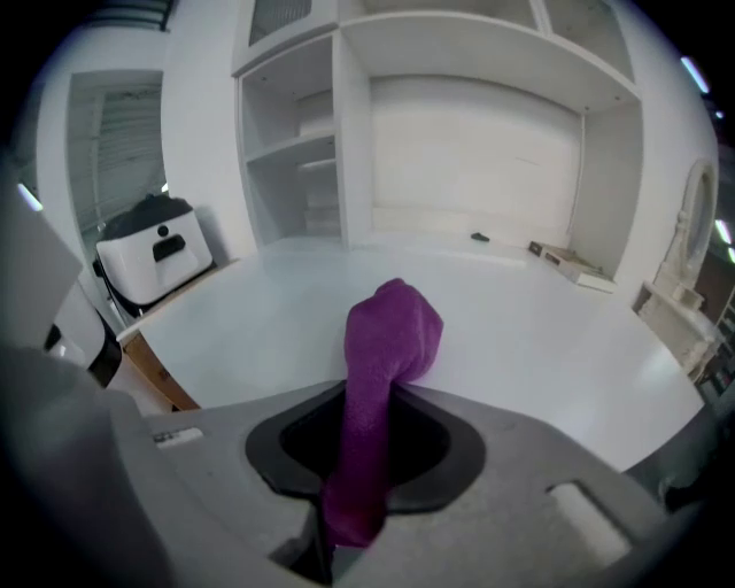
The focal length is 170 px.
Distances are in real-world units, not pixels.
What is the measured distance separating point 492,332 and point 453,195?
0.461 meters

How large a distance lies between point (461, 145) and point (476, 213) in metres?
0.206

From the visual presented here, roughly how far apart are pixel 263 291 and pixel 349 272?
14.5 cm

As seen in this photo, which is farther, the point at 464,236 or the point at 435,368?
the point at 464,236

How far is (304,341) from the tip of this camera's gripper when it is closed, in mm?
83

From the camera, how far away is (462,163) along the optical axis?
1.301ft

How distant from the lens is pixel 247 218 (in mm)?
689

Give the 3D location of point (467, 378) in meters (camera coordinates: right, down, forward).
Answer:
(0.079, 0.067, 0.124)

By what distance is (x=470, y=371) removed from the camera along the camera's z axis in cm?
12.9

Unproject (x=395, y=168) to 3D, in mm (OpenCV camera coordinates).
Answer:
(75, -390, 455)

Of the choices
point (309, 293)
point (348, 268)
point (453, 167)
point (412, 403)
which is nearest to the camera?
point (412, 403)

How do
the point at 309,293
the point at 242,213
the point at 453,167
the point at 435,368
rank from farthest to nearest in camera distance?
1. the point at 242,213
2. the point at 453,167
3. the point at 309,293
4. the point at 435,368

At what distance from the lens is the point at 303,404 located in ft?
0.231

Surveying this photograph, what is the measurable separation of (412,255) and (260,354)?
0.319 m

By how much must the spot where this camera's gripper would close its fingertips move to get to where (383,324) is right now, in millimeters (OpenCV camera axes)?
(14, -35, 1)

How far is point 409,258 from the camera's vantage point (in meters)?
0.340

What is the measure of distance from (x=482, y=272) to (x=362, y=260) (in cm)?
23.1

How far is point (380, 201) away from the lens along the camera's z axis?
0.521 meters

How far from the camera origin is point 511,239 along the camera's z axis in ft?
1.466

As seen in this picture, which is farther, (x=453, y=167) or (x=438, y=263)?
(x=453, y=167)

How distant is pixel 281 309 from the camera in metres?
0.211

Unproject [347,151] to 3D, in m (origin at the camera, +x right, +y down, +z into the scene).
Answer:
(-0.047, -0.290, 0.286)

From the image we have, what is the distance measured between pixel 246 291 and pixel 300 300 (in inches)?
4.62

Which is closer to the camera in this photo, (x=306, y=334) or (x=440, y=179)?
(x=306, y=334)

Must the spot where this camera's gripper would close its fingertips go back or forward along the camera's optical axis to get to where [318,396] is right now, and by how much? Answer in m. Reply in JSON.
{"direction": "back", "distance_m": 0.027}

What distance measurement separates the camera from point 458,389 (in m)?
0.117

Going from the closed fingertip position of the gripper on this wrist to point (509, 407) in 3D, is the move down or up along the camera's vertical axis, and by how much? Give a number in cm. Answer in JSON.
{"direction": "down", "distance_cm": 3.1}
